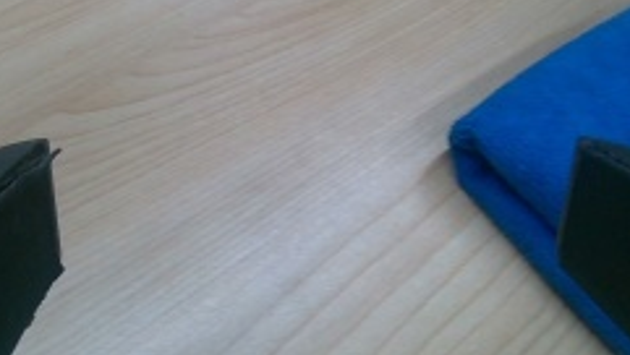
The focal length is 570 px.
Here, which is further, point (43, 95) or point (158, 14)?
point (158, 14)

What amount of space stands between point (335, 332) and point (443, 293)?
0.126 ft

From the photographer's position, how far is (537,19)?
0.264m

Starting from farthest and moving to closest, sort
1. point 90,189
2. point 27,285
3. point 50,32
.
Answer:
1. point 50,32
2. point 90,189
3. point 27,285

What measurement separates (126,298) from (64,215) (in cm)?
3.6

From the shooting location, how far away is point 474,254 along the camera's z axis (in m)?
0.203

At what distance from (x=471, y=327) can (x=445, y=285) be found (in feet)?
0.048

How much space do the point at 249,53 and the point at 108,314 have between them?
114mm

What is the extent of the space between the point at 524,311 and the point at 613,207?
118mm

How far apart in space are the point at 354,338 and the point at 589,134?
0.105 m

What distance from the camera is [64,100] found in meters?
0.201

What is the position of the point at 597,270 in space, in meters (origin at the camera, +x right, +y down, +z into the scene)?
(0.042, 0.014, 0.092)

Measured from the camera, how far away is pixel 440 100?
23.2cm

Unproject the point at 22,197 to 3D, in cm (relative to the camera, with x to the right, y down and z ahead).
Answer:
(-4.1, 0.3, 7.5)

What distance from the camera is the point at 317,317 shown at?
183 mm

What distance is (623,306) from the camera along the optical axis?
8.7 cm

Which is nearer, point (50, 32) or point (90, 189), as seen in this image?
point (90, 189)

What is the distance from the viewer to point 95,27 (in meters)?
0.219

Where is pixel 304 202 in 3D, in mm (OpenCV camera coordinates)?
(-4, 8, 200)

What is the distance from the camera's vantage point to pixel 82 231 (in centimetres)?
18.0

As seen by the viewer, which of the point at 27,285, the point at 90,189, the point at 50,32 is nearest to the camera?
the point at 27,285

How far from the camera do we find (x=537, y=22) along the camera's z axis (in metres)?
0.263

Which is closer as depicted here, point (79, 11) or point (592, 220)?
point (592, 220)
